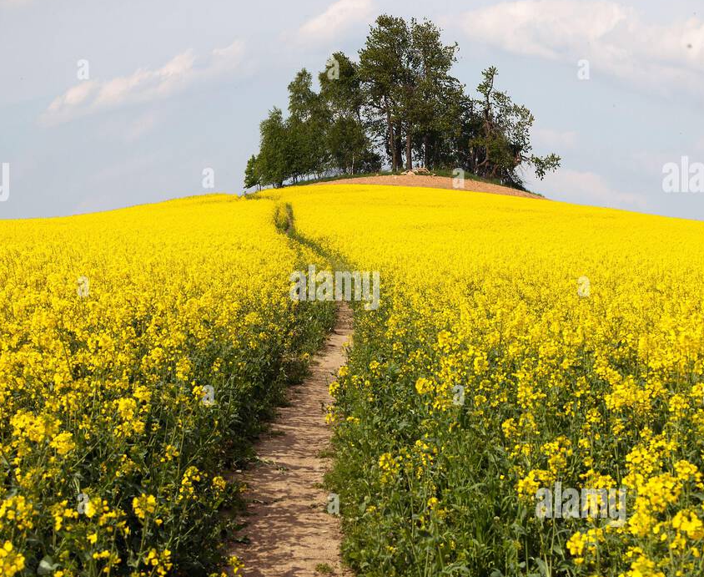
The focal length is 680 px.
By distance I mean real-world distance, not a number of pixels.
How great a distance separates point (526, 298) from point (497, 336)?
5822mm

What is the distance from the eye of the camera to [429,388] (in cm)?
871

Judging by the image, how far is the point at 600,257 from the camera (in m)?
26.5

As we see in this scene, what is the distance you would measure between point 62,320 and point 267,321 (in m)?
4.42

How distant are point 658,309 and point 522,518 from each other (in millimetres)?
9597

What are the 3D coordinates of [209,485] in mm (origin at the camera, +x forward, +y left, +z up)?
(8319, 1765, -2443)

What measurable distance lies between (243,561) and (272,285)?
10780 mm

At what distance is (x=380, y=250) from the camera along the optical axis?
2826 cm

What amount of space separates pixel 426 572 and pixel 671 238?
1395 inches

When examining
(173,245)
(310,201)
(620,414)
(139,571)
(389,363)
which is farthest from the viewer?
(310,201)

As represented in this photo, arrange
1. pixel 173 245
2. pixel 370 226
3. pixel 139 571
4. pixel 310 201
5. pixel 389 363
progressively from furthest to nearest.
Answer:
pixel 310 201 → pixel 370 226 → pixel 173 245 → pixel 389 363 → pixel 139 571

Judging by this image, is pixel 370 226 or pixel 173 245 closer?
pixel 173 245

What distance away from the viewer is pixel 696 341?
902 centimetres

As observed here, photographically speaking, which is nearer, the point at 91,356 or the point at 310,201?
the point at 91,356

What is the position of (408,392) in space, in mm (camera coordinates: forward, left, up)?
(10150, -838, -1546)

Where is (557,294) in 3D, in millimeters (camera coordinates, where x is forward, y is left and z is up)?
(16698, -4971, -154)

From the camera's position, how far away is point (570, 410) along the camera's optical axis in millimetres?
8197

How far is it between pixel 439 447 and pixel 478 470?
0.51 meters

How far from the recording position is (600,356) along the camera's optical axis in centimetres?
989

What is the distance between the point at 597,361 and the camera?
31.5 feet

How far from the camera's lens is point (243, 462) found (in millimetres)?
9652

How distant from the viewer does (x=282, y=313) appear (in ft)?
52.5

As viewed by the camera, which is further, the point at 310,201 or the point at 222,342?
the point at 310,201
